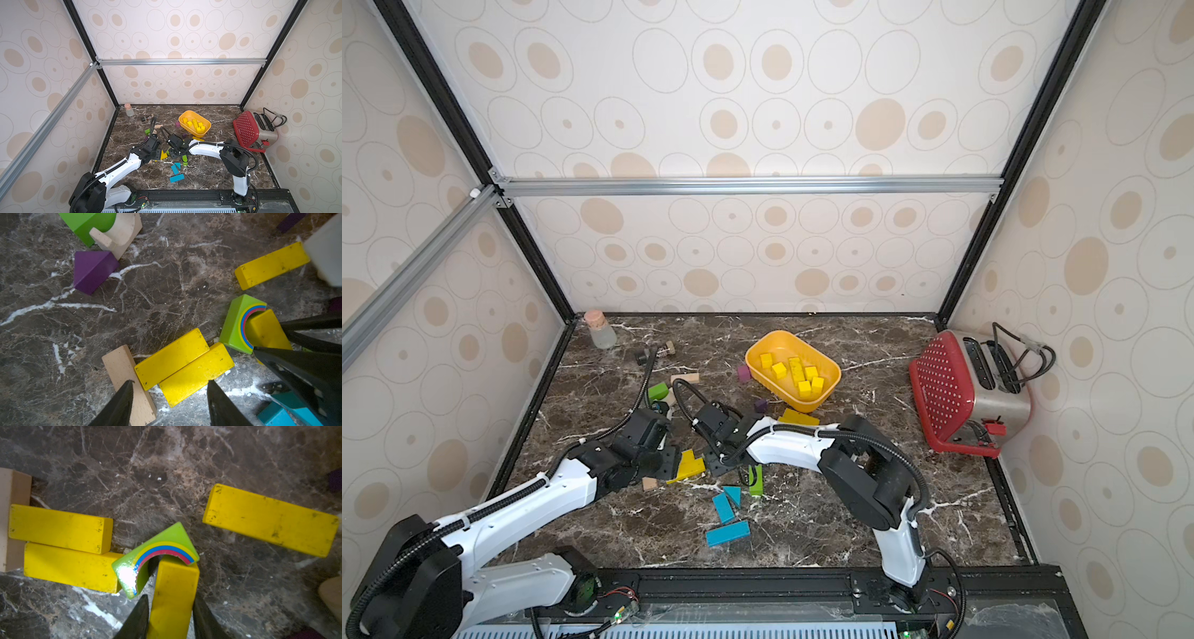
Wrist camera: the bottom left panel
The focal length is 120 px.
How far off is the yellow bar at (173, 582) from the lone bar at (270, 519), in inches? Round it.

approx. 3 inches

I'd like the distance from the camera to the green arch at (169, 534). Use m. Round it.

approx. 0.08 metres

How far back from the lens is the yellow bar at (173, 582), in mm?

approx. 82 millimetres

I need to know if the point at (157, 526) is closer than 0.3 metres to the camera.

yep

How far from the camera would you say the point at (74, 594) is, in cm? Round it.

approx. 12 centimetres

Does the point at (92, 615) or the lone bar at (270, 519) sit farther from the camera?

the point at (92, 615)

